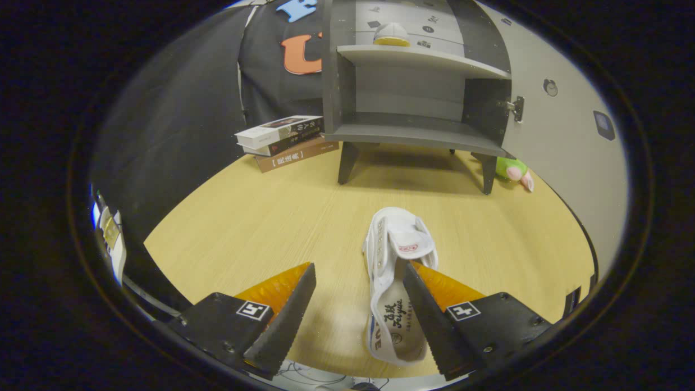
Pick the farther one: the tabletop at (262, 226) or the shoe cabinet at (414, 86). The shoe cabinet.
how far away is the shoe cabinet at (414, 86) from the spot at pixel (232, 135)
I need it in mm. 830 mm.
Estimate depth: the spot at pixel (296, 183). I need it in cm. 40.9 cm.
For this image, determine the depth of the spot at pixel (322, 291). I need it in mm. 186 mm.
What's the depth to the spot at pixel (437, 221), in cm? 28.2 cm.
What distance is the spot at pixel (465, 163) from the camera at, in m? 0.494 m.
